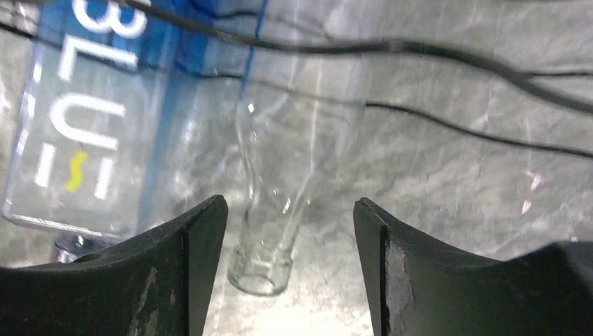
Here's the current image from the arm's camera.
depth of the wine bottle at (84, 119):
13.2 cm
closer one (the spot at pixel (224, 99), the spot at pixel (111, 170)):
the spot at pixel (111, 170)
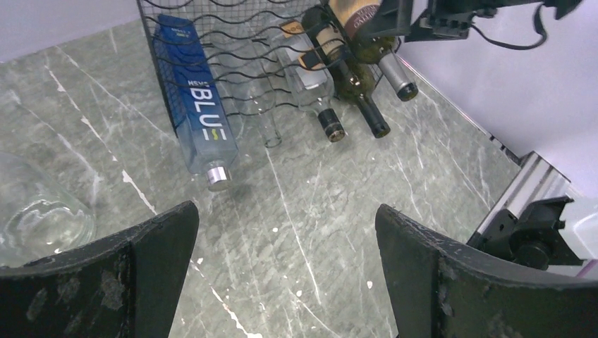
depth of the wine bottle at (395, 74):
43.0 cm
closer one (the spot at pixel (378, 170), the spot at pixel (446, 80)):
the spot at pixel (378, 170)
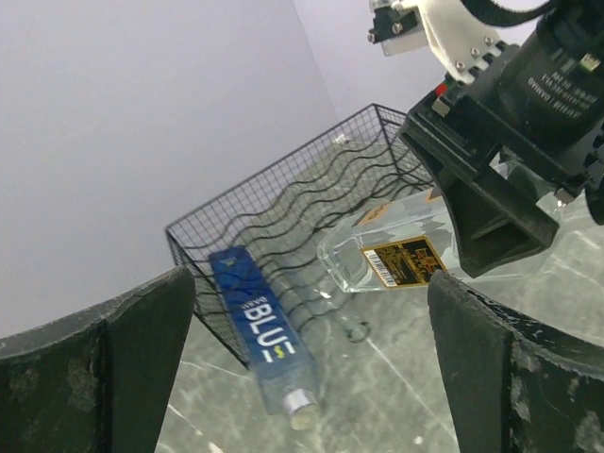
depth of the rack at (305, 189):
81.9 cm
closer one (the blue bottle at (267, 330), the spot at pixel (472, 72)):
the spot at pixel (472, 72)
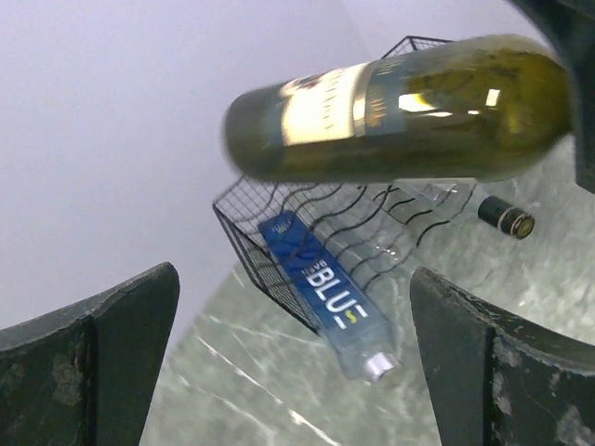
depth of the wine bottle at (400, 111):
20.2 cm
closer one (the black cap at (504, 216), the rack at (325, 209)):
the black cap
